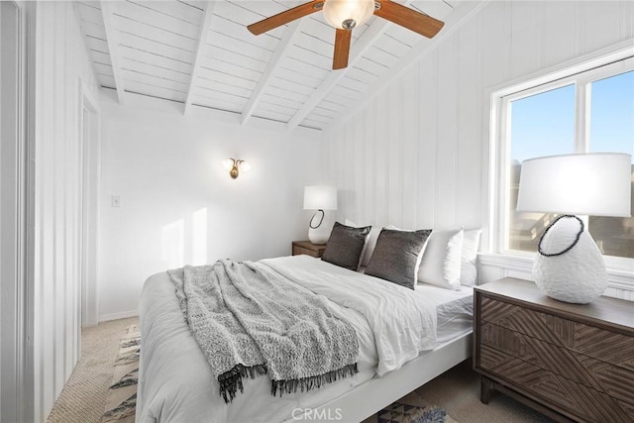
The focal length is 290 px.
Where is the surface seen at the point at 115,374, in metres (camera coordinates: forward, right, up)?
(2.07, -1.44, -1.17)

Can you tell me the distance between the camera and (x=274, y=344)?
46.8 inches

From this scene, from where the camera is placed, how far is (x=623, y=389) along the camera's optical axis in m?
1.28

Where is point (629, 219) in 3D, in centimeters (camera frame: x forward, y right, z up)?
(174, 188, -5)

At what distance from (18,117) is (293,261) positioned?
6.89ft

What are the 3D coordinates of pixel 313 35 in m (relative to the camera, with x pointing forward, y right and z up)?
(2.51, -0.03, 1.53)

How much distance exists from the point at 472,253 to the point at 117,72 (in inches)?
131

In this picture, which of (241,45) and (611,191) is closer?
(611,191)

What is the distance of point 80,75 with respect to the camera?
2184mm

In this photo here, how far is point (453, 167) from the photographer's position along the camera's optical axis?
8.30 feet

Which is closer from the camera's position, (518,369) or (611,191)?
(611,191)

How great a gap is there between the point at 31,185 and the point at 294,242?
285 centimetres

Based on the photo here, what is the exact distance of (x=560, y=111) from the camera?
2.01m

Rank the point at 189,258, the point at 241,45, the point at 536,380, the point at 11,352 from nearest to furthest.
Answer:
the point at 11,352 → the point at 536,380 → the point at 241,45 → the point at 189,258

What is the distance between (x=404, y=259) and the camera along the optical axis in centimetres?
217

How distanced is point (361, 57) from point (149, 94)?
224 cm

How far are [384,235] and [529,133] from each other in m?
1.32

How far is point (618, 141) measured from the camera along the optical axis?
175cm

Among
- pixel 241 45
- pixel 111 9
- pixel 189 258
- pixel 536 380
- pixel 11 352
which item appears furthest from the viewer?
pixel 189 258

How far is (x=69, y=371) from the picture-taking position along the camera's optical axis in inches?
80.7

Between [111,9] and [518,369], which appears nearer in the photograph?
[518,369]

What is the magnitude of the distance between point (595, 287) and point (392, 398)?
121cm

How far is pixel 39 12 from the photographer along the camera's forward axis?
4.64ft
